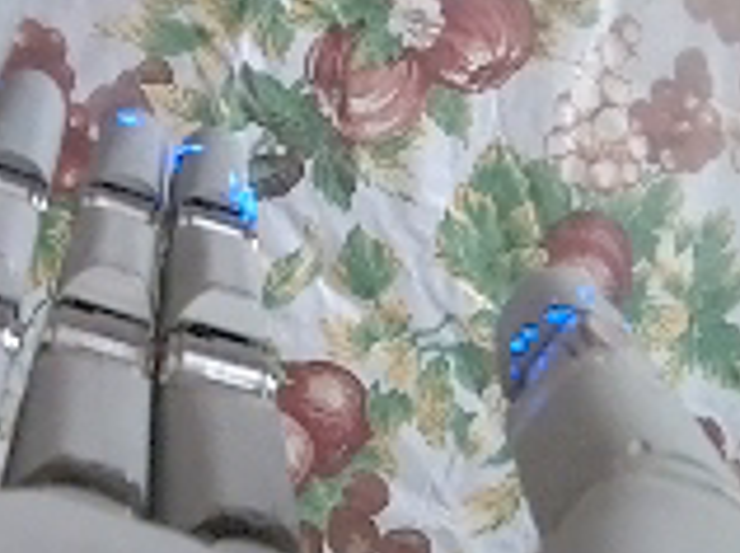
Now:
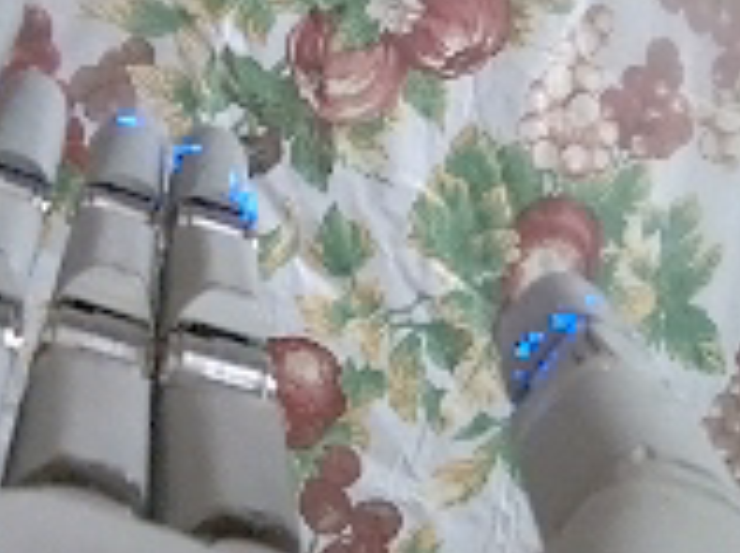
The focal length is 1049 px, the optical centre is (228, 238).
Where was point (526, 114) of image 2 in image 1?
[553, 129]
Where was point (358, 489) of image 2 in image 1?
[386, 517]
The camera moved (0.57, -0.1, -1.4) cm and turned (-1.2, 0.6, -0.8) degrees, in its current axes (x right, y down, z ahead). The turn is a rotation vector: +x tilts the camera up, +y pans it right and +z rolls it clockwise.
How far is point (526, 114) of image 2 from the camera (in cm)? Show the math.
Same point in image 1: (553, 129)
Lens distortion: small, but non-square pixels can throw off triangulation
Depth by eye ≈ 59.6 cm
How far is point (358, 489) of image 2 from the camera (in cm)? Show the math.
Same point in image 1: (386, 517)
Lens distortion: small, but non-square pixels can throw off triangulation
Depth by eye ≈ 59.8 cm
